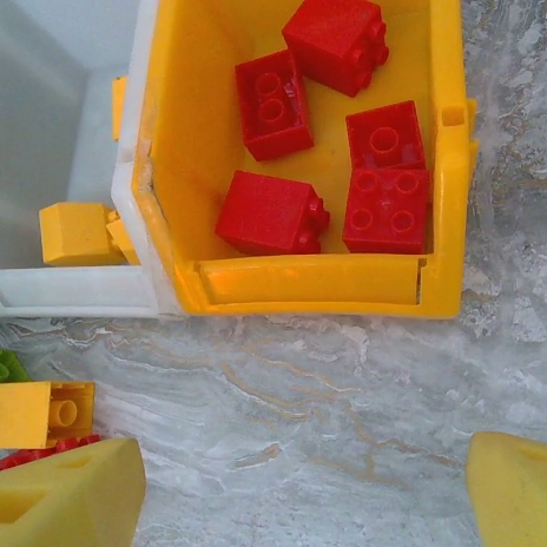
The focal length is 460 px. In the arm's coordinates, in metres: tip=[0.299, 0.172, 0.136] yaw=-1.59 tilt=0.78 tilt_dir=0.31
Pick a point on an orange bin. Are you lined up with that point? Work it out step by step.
Orange bin: pixel (310, 284)
Where the gripper would land if it went straight down: (388, 435)
Error right in the image ≈ -0.021 m
Error up in the image ≈ 0.061 m
Image right, in the arm's axes = (cos(yaw), sin(yaw)) = (cos(-1.59), sin(-1.59)) = (-0.019, -1.000)
Image up, in the arm's axes = (-sin(yaw), cos(yaw)) = (1.000, -0.019)
Move = error right × image right + error up × image up = -0.021 × (-0.019, -1.000) + 0.061 × (1.000, -0.019) = (0.061, 0.020) m
New position = tip + move = (0.299, 0.172) + (0.061, 0.020) = (0.360, 0.192) m
Length of the move = √(0.061² + 0.020²) = 0.064 m
Lined up (within 0.02 m)? 0.064 ≥ 0.02, so no
